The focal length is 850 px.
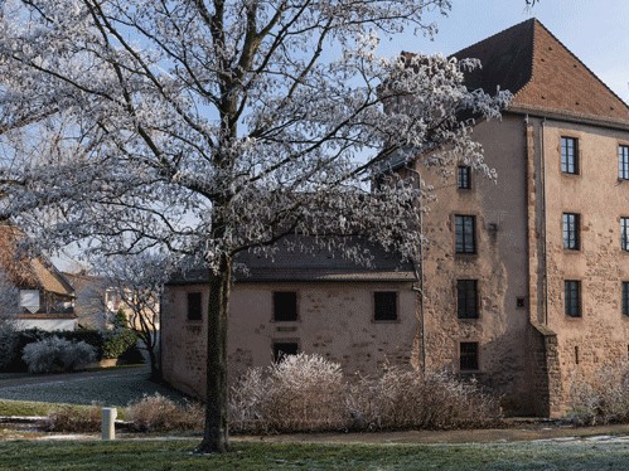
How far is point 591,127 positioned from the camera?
29.0 metres

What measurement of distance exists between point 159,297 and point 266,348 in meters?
9.40

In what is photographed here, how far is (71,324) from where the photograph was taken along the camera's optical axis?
47.9 m

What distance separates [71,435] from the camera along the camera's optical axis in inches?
804

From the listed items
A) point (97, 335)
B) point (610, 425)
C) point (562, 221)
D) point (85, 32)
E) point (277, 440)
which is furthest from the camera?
point (97, 335)

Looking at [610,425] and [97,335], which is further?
[97,335]

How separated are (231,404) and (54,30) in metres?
12.2

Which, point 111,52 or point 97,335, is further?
point 97,335

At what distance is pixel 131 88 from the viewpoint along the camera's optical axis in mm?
11219

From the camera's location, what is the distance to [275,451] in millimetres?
11879

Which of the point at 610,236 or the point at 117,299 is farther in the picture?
the point at 117,299

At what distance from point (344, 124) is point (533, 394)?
17.8 metres

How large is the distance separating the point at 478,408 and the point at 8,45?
52.0 feet

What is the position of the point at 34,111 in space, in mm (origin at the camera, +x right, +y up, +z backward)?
(-3947, 1753, -12190)

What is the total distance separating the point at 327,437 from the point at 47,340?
23.8 meters

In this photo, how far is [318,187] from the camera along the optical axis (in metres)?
11.6

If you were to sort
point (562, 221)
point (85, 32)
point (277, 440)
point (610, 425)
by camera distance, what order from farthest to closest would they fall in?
1. point (562, 221)
2. point (610, 425)
3. point (277, 440)
4. point (85, 32)

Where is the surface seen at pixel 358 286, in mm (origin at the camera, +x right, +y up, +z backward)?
(1365, -1576, -26296)

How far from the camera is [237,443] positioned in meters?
13.3

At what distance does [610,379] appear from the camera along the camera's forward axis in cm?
2396

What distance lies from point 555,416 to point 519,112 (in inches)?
383

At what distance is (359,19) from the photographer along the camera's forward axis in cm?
1202

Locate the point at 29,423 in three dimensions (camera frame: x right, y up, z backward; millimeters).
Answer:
(-7207, -4772, -21870)
